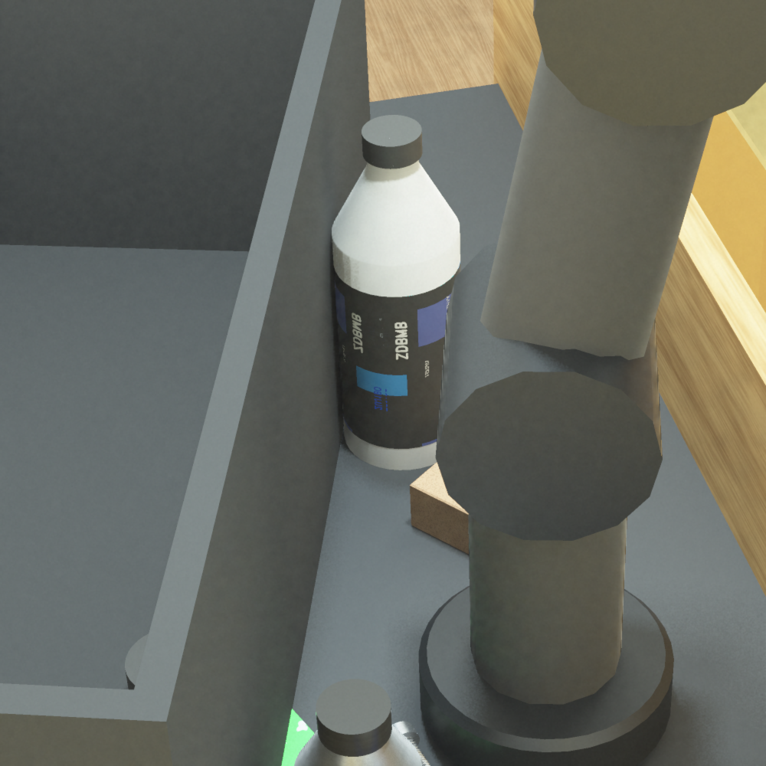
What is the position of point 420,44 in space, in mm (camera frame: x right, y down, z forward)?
(55, -488, 3066)

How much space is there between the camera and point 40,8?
48.19 inches

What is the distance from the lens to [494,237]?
4.338 feet

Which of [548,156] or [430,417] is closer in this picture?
[548,156]

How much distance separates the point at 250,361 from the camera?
0.871 meters

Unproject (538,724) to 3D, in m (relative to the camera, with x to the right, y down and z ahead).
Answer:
(0.070, 0.153, 0.957)

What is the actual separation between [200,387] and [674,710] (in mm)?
351

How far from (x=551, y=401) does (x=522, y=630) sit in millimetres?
144

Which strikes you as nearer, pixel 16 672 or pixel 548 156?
pixel 548 156

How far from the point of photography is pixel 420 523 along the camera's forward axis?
111.0 centimetres

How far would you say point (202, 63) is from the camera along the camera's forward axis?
1236 mm

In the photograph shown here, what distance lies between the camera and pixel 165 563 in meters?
1.096

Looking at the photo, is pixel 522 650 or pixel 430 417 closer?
pixel 522 650

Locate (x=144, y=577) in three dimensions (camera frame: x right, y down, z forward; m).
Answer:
(-0.122, 0.099, 1.089)

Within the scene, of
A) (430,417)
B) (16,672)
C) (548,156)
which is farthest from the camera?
(430,417)

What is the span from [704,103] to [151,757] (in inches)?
11.73

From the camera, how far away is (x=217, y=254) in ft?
4.311

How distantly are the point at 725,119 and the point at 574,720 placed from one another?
1558 mm

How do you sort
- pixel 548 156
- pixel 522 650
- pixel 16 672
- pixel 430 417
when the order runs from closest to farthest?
pixel 548 156 < pixel 522 650 < pixel 16 672 < pixel 430 417

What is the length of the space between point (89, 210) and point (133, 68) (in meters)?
0.107

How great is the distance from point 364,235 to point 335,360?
9.4 cm

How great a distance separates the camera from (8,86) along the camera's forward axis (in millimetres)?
1259

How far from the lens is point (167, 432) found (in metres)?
1.180
